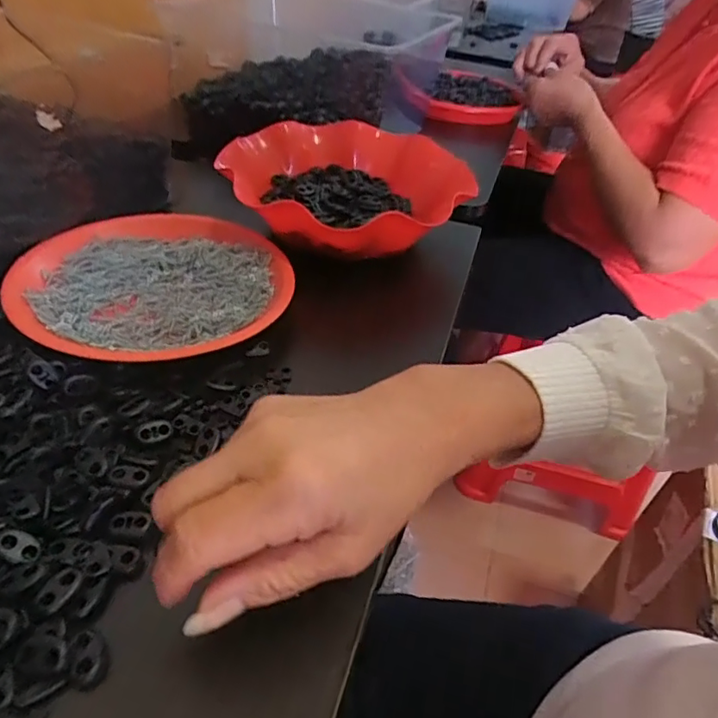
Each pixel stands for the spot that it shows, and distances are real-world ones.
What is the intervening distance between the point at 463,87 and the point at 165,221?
27.83 inches

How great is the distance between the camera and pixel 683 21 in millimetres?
850

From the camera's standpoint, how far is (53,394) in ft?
1.02

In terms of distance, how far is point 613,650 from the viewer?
0.37m

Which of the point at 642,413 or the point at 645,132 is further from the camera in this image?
the point at 645,132

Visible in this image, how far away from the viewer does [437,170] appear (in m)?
0.54

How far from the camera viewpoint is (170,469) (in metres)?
0.29

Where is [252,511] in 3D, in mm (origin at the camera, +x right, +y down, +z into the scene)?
(-37, 53, 186)

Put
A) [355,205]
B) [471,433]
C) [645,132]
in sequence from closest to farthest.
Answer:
[471,433] < [355,205] < [645,132]

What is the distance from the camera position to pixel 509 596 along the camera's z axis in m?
1.11

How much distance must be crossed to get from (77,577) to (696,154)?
779 mm

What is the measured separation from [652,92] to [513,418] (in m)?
0.74

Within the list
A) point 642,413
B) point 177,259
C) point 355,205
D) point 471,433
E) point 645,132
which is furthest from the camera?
point 645,132

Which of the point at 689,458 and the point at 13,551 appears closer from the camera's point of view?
the point at 13,551

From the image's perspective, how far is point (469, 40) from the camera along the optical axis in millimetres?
1653

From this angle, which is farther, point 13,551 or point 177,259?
point 177,259

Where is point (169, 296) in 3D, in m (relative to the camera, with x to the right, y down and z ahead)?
(-0.145, -0.048, 0.411)

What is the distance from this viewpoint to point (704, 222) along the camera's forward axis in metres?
0.68

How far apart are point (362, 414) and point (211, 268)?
258 millimetres

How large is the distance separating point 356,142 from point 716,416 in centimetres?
45.3

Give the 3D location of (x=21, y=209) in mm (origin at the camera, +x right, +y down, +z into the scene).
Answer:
(-253, -113, 404)

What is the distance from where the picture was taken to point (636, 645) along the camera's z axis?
1.239ft

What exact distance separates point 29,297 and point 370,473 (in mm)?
299
